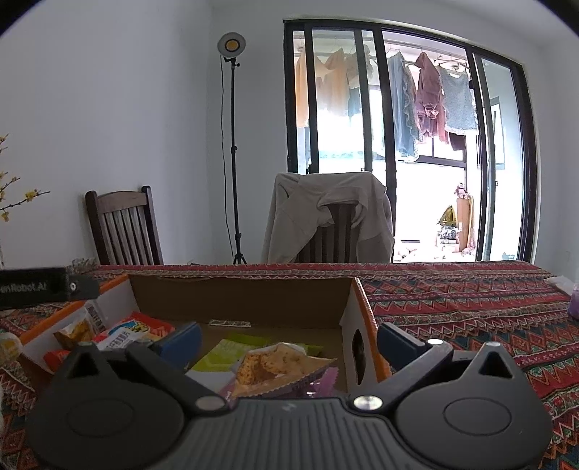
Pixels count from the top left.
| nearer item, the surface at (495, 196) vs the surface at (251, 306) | the surface at (251, 306) |
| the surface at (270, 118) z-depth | 1.70 m |
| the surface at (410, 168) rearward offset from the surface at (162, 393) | 3.01 m |
